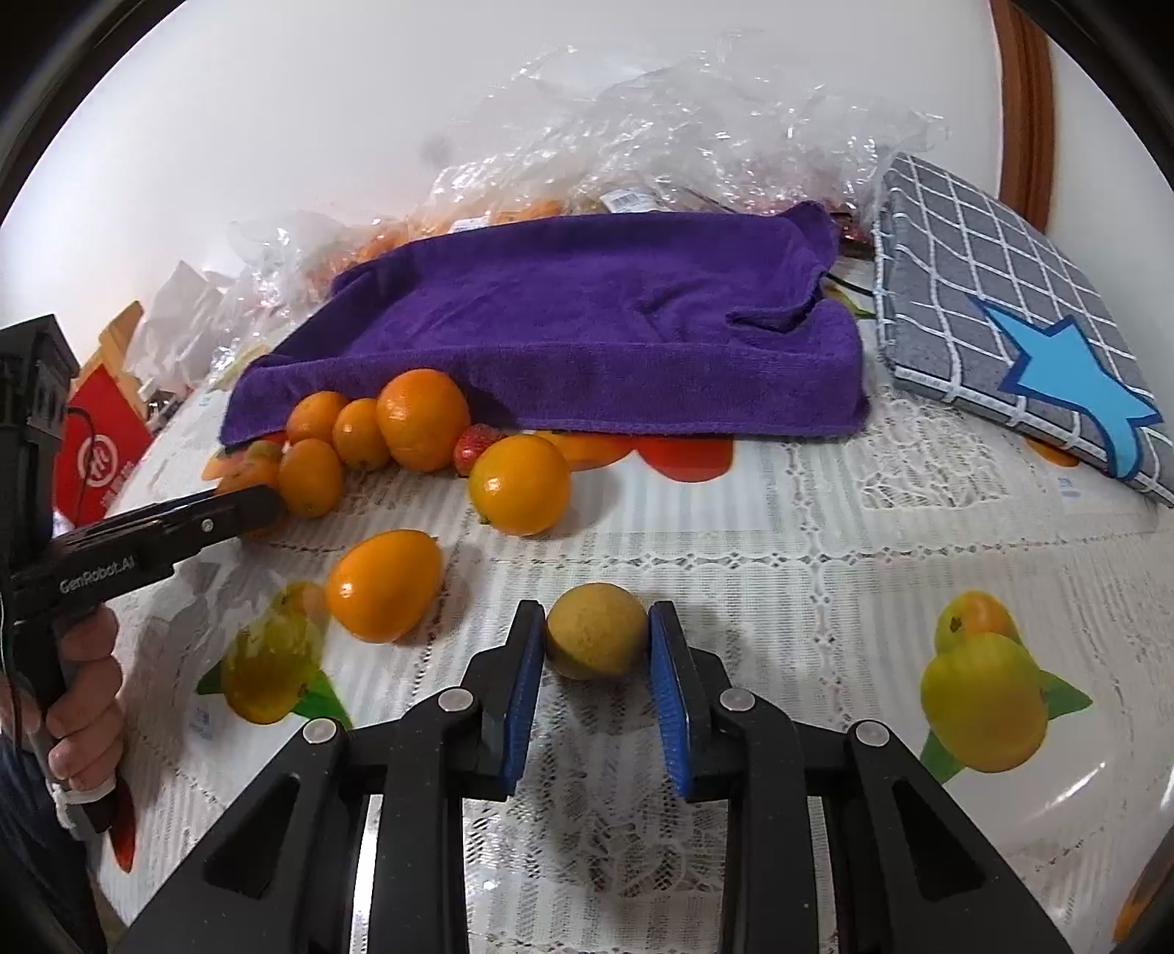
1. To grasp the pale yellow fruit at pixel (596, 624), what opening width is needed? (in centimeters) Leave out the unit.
2.4
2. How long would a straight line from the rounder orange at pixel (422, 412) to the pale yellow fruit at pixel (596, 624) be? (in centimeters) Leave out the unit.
10.8
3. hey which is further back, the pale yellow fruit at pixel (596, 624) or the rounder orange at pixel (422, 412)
rounder orange
